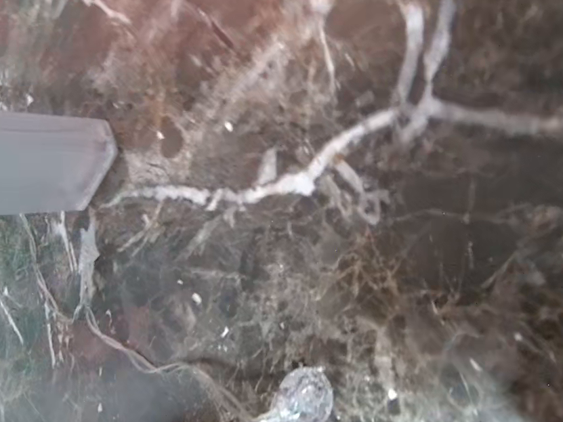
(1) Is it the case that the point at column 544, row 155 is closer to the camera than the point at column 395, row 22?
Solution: Yes.
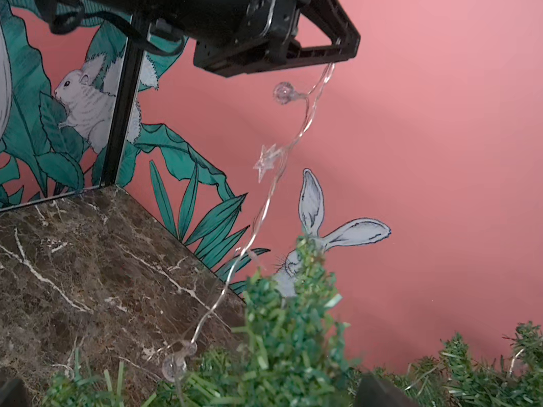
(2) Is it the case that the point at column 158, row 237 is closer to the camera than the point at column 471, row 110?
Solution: No.
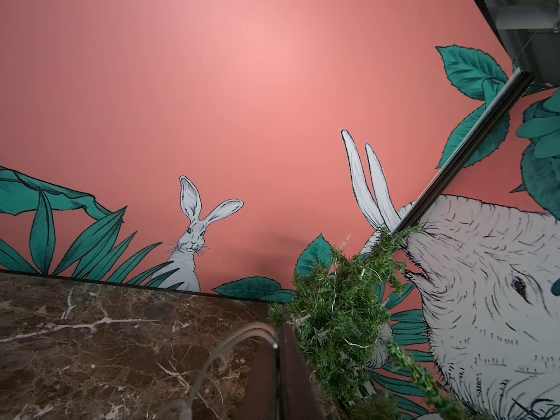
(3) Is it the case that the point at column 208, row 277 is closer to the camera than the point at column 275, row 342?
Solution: No.
